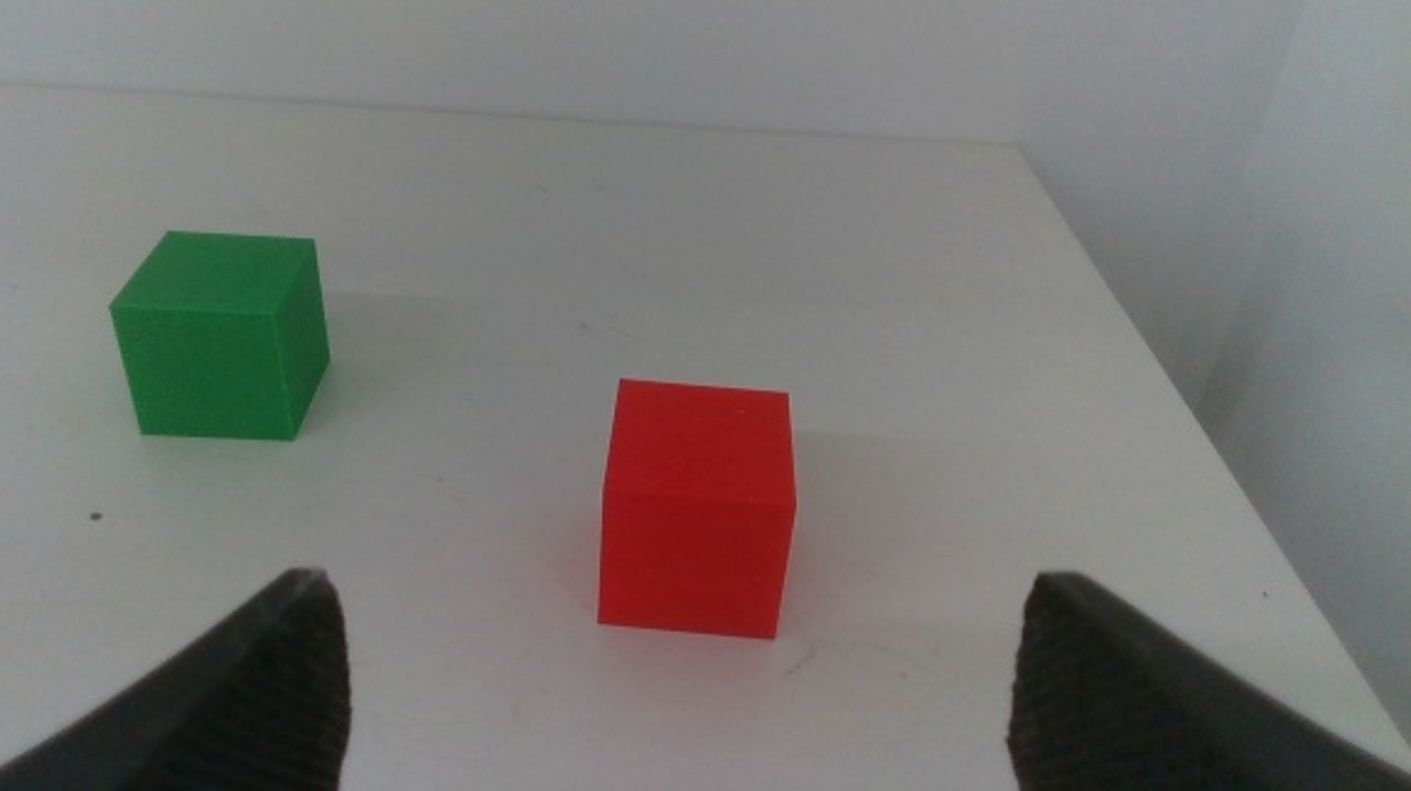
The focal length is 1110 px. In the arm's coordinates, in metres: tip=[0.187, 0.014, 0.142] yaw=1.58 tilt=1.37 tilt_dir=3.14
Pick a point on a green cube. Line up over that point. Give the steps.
Green cube: pixel (217, 308)
Where the gripper would land: below the image
Offset right in the image ≈ -0.128 m
Offset up in the image ≈ 0.215 m
Image right, in the arm's axes = (cos(yaw), sin(yaw)) = (cos(1.58), sin(1.58)) = (-0.009, 1.000)
Image up, in the arm's axes = (-sin(yaw), cos(yaw)) = (-1.000, -0.009)
Move = offset right × image right + offset up × image up = -0.128 × (-0.009, 1.000) + 0.215 × (-1.000, -0.009) = (-0.214, -0.130) m
New position = tip + move = (0.187, 0.014) + (-0.214, -0.130) = (-0.027, -0.116) m
Length of the move = √((-0.214)² + (-0.130)²) = 0.250 m
Lined up to begin with (within 0.02 m)? 0.250 ≥ 0.02, so no
